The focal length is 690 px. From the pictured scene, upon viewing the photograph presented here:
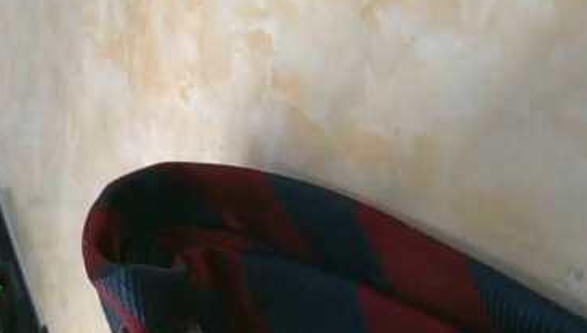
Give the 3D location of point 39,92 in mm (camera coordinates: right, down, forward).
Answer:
(-138, -41, 365)

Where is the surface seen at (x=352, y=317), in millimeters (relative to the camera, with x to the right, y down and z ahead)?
(11, 30, 137)

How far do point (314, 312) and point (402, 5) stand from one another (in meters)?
0.06

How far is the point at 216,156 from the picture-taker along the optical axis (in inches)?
8.03

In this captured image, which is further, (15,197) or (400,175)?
(15,197)

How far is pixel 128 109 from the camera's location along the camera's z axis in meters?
0.26

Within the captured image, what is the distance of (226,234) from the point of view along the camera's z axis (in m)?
0.17

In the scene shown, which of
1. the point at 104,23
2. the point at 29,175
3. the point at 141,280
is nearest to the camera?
the point at 141,280

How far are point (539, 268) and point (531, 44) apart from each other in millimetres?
36

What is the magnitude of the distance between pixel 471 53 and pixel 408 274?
41 mm

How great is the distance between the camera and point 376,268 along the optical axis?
140mm

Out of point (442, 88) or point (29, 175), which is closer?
point (442, 88)

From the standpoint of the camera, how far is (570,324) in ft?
0.36

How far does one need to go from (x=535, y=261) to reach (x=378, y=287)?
0.03 metres

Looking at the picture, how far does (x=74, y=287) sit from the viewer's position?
333mm

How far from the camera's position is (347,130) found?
0.511 ft

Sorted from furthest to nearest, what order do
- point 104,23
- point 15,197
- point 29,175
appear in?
point 15,197 → point 29,175 → point 104,23

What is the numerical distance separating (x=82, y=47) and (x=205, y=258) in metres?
0.17

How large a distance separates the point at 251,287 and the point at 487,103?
0.202ft

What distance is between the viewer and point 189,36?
21.4cm

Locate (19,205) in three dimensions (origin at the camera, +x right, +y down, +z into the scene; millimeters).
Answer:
(-175, 24, 423)

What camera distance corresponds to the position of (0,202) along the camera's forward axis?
1.531 ft
